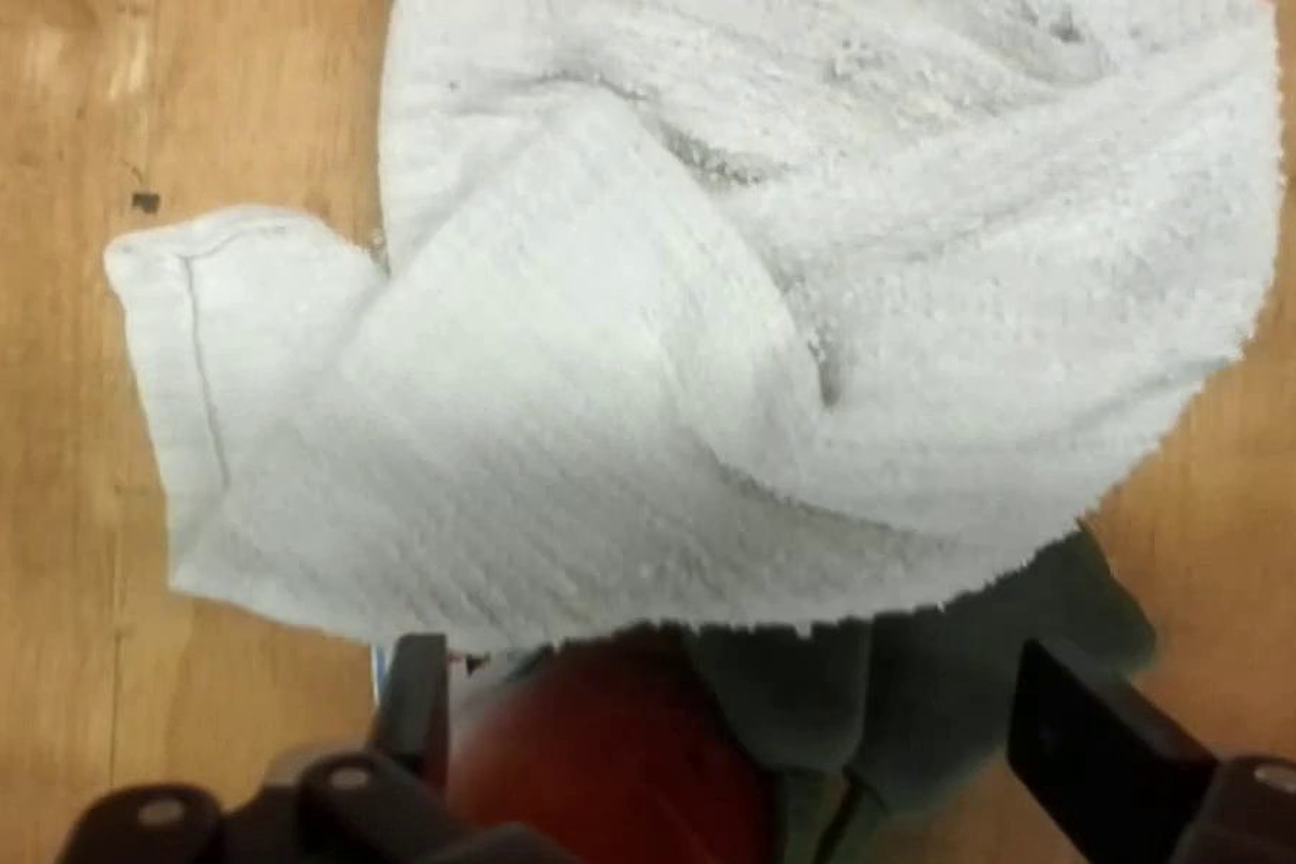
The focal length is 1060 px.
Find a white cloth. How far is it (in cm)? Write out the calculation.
Position in the image: (705, 363)
Edge pixels: (126, 325), (1253, 325)
Size in the image = 1253 - 126 = 1127 px
Actual size: about 21.6 cm
Depth = focal length * actual size / size in the image = 1060 * 21.6 / 1127 = 20.3 cm
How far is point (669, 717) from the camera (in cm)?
18.9
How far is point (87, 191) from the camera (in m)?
0.235
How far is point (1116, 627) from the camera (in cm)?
21.3
